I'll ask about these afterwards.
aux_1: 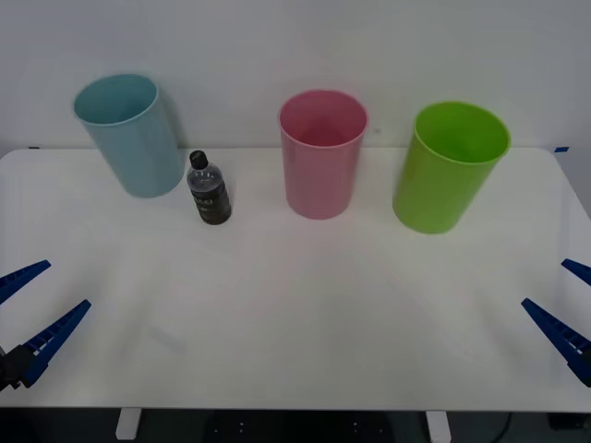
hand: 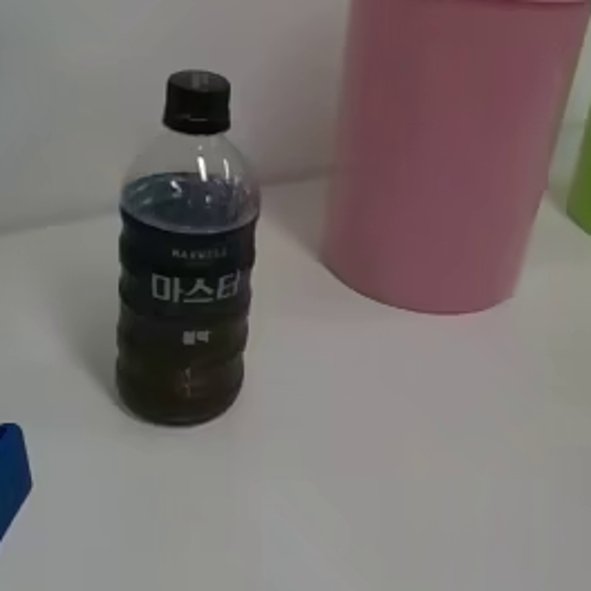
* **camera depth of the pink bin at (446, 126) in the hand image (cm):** 54.3
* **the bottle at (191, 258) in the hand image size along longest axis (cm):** 18.7
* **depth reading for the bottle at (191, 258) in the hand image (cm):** 41.6
